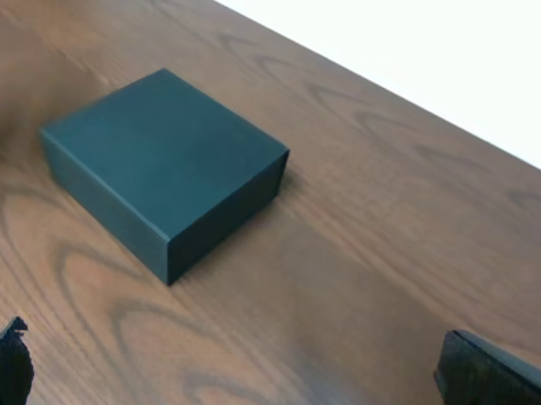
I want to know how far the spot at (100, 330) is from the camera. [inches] Roughly 15.2 inches.
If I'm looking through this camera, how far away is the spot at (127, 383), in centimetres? Roughly 36.0 centimetres.
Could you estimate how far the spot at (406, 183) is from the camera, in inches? Roughly 23.6 inches.
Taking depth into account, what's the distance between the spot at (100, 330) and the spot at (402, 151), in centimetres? Roughly 47.3 centimetres.
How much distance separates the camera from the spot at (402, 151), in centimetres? Roughly 64.0 centimetres.
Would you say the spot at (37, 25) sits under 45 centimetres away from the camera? No.
